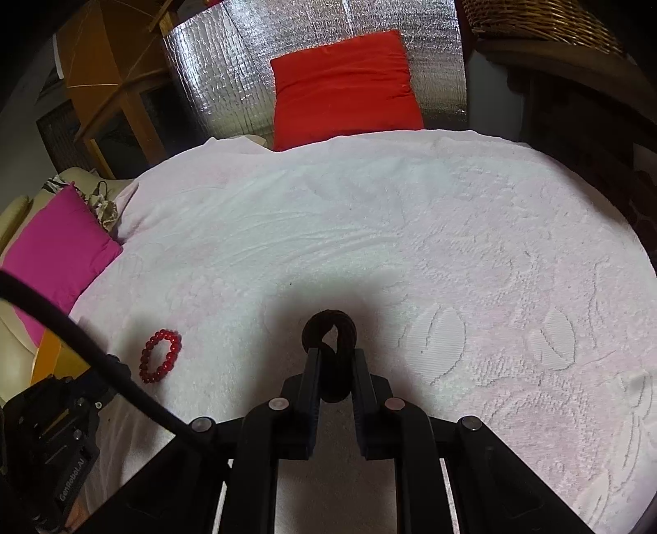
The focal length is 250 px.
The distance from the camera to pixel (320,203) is 0.291 meters.
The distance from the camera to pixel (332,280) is 0.206 meters.
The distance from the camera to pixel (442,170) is 0.292 meters.
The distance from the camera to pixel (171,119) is 0.663 meters.
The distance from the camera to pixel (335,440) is 0.129 meters.
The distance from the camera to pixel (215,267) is 0.259 meters.
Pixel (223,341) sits 0.193 meters from the camera.
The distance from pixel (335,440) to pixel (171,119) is 1.112 meters.
